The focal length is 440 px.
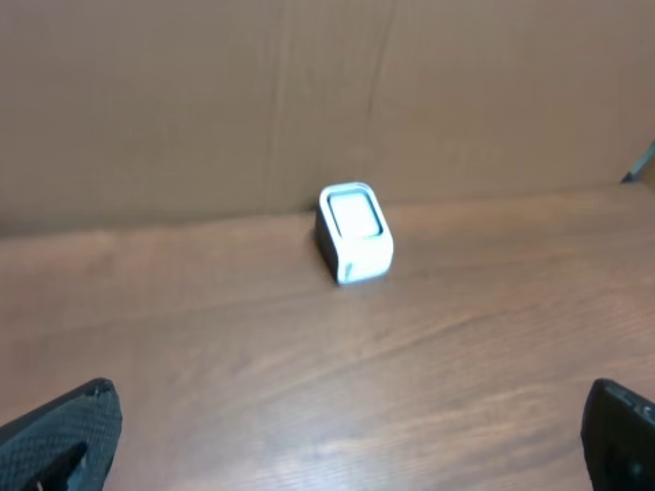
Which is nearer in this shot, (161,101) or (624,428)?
(624,428)

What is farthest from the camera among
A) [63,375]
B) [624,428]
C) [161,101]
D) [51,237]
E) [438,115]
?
[438,115]

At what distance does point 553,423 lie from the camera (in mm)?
547

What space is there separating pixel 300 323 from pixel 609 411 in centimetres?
53.0

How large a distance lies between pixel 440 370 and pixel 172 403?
12.97 inches

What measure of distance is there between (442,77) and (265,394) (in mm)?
500

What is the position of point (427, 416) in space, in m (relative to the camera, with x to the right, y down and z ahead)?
(0.121, 0.207, 0.529)

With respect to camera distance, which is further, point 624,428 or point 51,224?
point 51,224

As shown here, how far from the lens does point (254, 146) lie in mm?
636

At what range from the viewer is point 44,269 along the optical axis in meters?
0.592

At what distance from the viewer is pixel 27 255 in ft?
1.979

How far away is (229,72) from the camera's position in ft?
1.800

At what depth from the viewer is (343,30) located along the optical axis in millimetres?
551

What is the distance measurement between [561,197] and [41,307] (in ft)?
3.057

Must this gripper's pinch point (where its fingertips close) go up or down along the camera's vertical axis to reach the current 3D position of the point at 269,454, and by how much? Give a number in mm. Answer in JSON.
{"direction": "down", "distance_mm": 189}

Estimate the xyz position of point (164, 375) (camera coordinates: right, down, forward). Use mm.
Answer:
(-187, 150, 515)

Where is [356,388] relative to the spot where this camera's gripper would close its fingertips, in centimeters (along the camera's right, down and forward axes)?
(3.4, 14.1, 44.6)

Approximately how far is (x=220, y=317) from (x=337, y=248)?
18.0 centimetres

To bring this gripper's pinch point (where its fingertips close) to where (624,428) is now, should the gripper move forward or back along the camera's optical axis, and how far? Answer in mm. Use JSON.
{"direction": "back", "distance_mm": 20}

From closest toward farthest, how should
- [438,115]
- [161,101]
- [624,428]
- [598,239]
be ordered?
[624,428]
[161,101]
[438,115]
[598,239]

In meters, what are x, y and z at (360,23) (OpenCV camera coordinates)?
(0.042, -0.276, 0.550)

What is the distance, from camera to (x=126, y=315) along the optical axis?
0.563 meters

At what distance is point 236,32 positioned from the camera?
1.691ft

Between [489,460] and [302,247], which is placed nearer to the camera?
[489,460]

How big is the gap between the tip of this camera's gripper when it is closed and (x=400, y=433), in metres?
0.461

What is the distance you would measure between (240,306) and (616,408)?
0.550 m

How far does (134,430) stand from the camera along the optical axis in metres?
0.469
